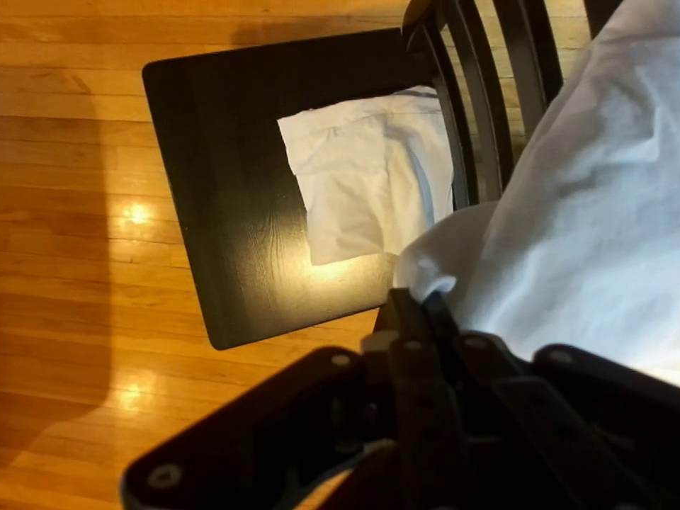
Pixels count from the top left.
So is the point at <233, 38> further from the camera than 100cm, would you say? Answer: Yep
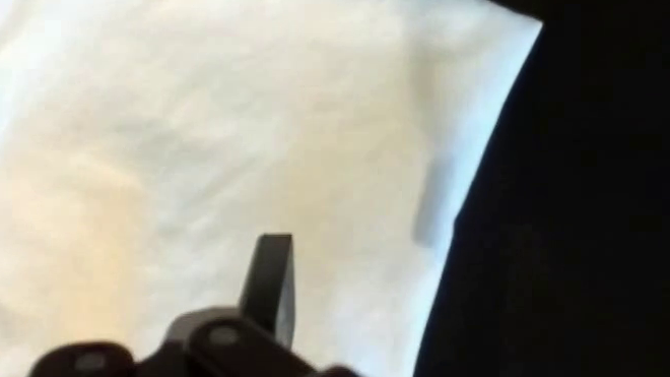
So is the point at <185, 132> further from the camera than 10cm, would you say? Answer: Yep
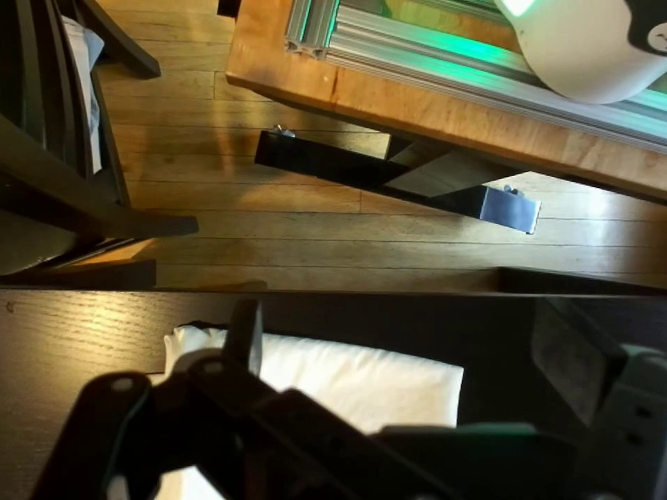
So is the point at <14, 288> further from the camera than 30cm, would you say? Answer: Yep
